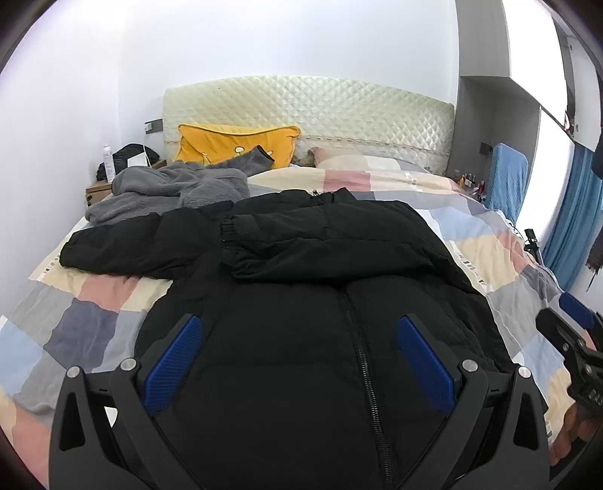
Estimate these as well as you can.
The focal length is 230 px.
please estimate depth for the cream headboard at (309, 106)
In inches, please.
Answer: roughly 41.2 inches
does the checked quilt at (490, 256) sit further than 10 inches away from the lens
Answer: yes
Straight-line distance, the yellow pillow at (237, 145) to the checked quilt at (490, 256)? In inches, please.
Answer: roughly 44.3 inches
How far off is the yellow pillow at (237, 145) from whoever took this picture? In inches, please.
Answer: roughly 40.2 inches
